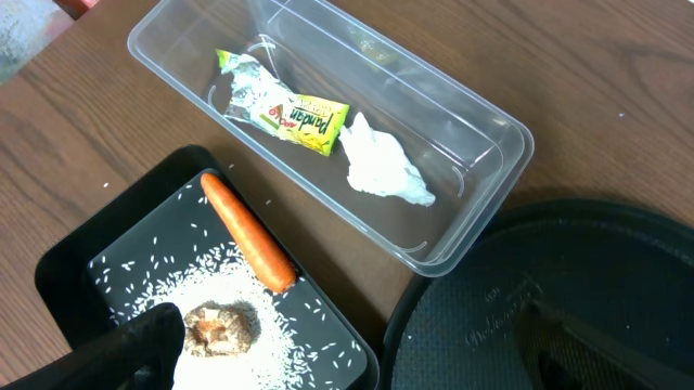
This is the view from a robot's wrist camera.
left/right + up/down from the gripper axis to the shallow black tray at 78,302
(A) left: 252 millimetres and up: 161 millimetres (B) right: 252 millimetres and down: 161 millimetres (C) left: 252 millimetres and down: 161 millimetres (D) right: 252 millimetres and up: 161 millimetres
(C) left: 252 millimetres and down: 161 millimetres

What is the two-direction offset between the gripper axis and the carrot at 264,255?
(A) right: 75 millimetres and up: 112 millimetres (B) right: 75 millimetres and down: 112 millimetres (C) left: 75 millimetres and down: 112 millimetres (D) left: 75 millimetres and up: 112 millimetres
(C) left: 75 millimetres and down: 112 millimetres

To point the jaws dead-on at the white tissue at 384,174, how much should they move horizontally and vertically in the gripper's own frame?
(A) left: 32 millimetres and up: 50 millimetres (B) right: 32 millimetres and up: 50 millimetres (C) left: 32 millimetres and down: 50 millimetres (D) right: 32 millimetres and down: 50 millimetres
(D) right: 32 millimetres and down: 50 millimetres

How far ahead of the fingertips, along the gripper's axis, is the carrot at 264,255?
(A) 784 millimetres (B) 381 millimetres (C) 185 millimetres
(C) 185 millimetres

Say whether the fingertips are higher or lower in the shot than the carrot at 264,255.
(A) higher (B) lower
(B) lower

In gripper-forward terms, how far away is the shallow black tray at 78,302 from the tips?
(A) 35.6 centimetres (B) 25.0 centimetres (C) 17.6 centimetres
(C) 17.6 centimetres

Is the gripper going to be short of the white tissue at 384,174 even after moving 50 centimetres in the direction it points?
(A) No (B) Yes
(A) No

